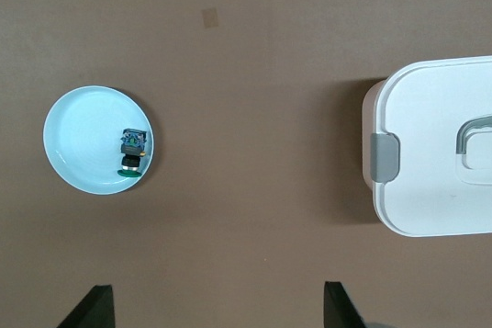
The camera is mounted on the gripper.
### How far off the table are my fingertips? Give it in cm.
~46.1 cm

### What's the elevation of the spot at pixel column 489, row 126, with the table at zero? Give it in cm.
~15.3 cm

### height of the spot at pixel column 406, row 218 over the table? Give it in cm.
~15.0 cm

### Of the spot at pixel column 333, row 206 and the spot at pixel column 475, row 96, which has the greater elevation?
the spot at pixel column 475, row 96

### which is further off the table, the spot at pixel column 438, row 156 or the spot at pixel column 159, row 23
the spot at pixel column 438, row 156

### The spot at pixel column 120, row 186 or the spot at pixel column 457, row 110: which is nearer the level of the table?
the spot at pixel column 120, row 186

